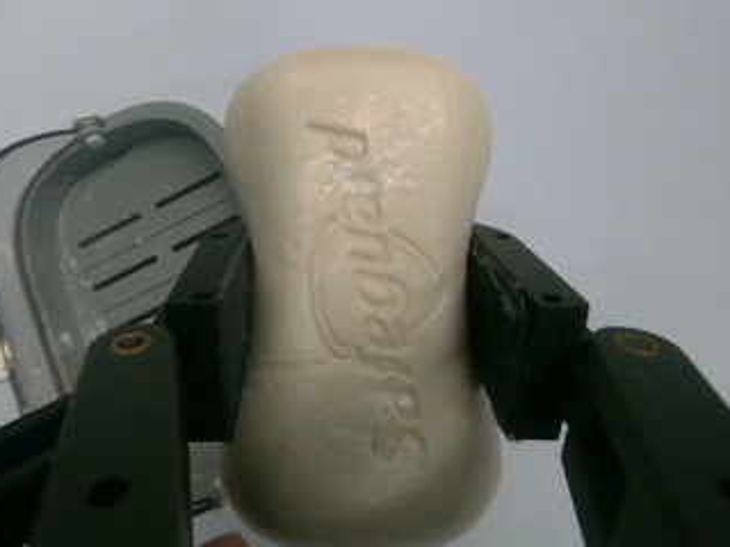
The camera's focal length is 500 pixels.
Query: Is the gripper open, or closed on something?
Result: Closed on a bar of soap
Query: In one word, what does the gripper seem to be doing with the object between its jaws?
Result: Holding
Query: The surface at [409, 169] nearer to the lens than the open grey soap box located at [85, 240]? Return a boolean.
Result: true
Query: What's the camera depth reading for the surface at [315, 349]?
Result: about 9.1 centimeters
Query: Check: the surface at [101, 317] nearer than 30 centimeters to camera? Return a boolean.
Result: true
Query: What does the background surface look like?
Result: A plain, pale white surface
